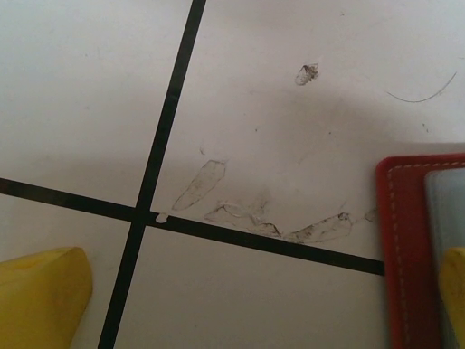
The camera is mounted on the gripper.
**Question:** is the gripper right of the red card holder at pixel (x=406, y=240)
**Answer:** no

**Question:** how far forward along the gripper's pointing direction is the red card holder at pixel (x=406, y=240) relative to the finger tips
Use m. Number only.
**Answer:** 0.010

